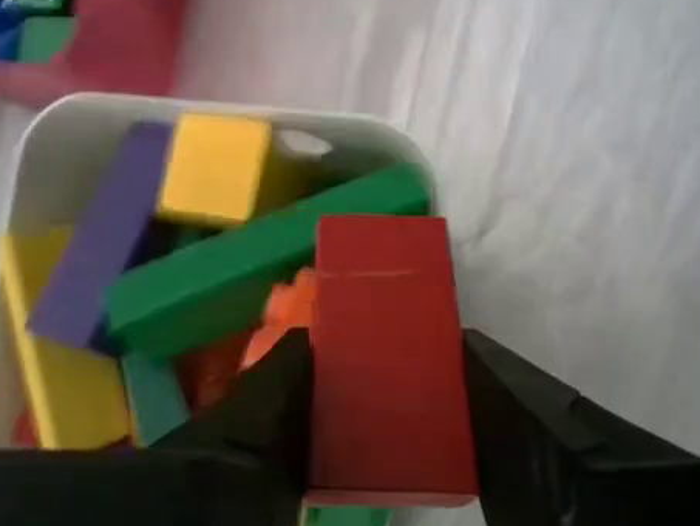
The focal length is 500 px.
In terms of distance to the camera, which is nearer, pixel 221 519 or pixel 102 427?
pixel 221 519

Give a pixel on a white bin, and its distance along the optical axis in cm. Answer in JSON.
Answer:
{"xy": [53, 172], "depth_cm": 16.6}

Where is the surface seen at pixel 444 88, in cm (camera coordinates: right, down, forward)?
(3.9, -7.2, 21.0)

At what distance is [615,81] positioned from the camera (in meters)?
0.194

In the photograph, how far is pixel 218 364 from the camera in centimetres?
14.6

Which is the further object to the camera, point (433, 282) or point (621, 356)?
point (621, 356)

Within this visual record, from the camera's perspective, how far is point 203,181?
0.143 meters

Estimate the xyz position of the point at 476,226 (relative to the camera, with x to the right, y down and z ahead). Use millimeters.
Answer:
(50, -14, 203)

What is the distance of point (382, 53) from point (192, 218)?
0.401ft

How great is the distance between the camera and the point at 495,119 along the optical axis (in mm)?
204

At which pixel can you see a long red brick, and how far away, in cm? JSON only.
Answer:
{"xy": [387, 353], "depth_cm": 9.5}

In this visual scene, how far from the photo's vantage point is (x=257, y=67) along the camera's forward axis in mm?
232

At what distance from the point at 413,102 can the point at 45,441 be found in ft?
0.612

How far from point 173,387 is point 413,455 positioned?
0.085 m

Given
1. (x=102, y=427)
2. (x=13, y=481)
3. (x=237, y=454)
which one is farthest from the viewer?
(x=102, y=427)

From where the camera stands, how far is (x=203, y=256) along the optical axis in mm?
129

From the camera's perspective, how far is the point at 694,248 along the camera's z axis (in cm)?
18.4

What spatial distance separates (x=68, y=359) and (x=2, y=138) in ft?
0.591

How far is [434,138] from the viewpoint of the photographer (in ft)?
0.687
